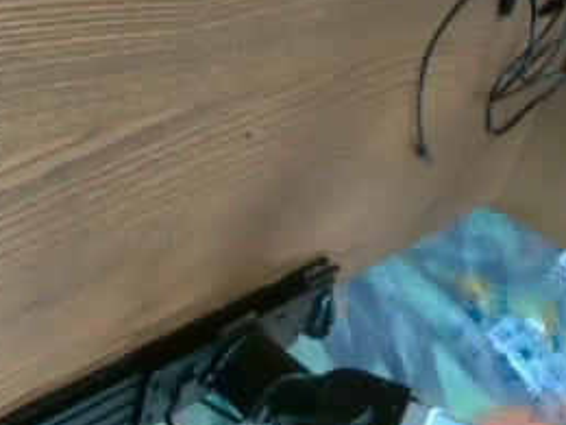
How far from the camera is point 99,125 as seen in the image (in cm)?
38.0

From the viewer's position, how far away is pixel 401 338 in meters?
1.224

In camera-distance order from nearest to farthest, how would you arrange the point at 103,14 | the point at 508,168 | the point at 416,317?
the point at 103,14, the point at 508,168, the point at 416,317

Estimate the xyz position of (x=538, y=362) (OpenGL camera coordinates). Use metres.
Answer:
(0.349, -0.211, -1.087)

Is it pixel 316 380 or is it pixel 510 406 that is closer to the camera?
pixel 316 380

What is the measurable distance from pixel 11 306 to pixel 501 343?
866mm

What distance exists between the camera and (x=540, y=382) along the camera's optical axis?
43.03 inches

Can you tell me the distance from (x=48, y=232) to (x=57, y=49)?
4.41 inches

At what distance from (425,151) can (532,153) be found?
0.297 metres

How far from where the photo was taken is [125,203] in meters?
0.432

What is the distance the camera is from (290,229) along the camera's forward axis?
620mm

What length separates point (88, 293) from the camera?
17.65 inches

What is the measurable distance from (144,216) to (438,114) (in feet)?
1.230

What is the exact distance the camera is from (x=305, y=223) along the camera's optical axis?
2.101ft

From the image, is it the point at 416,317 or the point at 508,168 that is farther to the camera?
the point at 416,317

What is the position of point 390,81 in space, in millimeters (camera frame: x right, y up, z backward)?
(84, 107, -616)

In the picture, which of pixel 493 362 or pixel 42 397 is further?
pixel 493 362

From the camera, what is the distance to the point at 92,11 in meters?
0.337

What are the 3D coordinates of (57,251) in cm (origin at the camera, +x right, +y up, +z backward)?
(-13.3, -2.3, -40.5)

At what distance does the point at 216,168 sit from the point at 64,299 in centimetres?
13.7

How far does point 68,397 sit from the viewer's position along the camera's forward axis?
18.77 inches

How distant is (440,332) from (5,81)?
968mm

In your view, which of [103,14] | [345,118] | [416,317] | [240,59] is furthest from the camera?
[416,317]
